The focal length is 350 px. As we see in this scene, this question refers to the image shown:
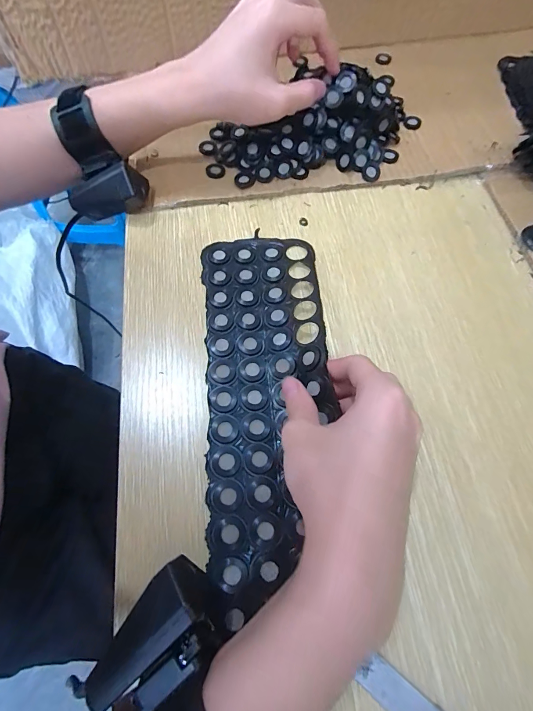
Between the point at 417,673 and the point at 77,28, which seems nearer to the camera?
the point at 417,673

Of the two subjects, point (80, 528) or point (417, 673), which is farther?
point (80, 528)

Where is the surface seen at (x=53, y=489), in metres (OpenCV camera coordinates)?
(-0.231, 0.145, 0.361)

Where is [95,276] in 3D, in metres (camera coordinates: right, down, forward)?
(-0.597, -0.272, 1.199)

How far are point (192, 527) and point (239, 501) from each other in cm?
3.4

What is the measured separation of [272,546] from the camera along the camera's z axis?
0.213 metres

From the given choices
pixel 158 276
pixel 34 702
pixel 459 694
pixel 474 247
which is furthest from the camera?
pixel 34 702

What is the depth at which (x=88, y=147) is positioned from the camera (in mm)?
300

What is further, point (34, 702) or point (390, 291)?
point (34, 702)

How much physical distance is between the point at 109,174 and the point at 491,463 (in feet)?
1.237

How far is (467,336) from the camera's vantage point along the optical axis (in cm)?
29.2

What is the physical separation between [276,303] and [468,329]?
0.531ft

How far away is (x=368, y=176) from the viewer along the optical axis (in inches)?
14.01

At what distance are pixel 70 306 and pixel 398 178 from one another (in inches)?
37.19

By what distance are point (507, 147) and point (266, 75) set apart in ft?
0.886

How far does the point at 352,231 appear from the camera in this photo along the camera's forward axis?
336mm

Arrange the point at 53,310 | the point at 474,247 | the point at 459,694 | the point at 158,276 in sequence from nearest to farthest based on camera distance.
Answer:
the point at 459,694, the point at 158,276, the point at 474,247, the point at 53,310

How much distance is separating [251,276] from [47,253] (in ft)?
3.229

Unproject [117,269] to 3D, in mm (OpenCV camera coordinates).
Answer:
(-529, -300, 1217)

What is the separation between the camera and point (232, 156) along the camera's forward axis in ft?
1.150

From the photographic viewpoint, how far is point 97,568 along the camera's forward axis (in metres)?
0.322

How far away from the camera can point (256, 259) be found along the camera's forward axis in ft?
1.021

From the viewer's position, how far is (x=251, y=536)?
0.215m
